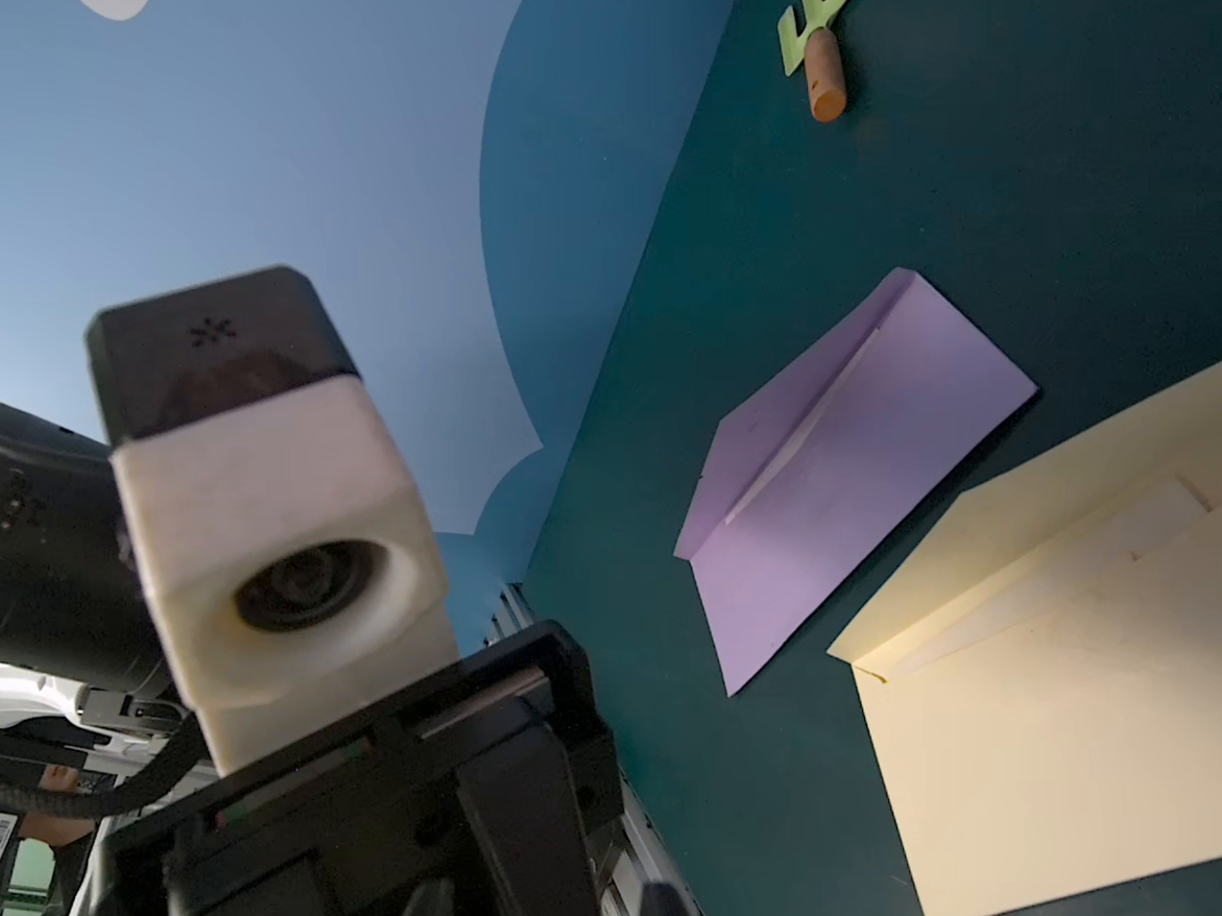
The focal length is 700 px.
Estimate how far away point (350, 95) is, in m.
0.647
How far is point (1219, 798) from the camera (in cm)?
20.9
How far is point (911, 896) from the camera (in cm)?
28.8
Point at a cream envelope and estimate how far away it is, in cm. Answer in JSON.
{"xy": [1153, 688], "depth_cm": 23.1}
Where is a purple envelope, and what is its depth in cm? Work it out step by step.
Location: (840, 444)
Opposite edges: (698, 588), (964, 319)
Size in pixels = √((964 − 698)² + (588 − 319)²) = 378 px
True size ≈ 21.0 cm
Depth = focal length × true size / size in pixels = 700 × 21.0 / 378 = 38.9 cm
